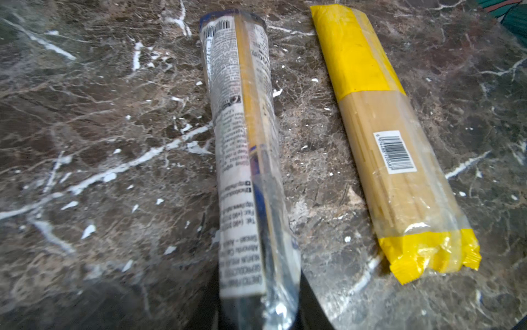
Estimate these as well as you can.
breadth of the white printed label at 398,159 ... 2.4 centimetres
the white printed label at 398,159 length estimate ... 3.8 centimetres
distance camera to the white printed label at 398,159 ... 16.1 centimetres
